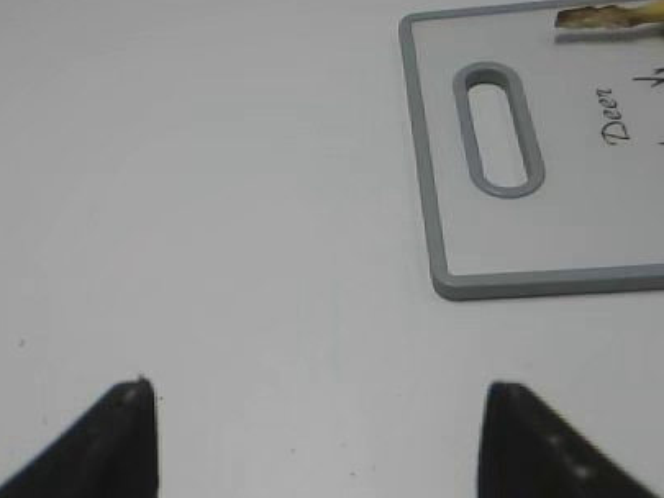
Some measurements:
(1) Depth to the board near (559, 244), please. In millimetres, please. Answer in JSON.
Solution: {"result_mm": 411}
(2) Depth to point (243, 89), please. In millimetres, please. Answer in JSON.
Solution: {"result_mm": 515}
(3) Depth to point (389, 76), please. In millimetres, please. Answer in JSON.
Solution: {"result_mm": 511}
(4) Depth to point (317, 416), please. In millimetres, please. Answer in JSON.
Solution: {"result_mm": 369}
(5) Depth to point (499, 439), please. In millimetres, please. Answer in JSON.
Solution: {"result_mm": 108}
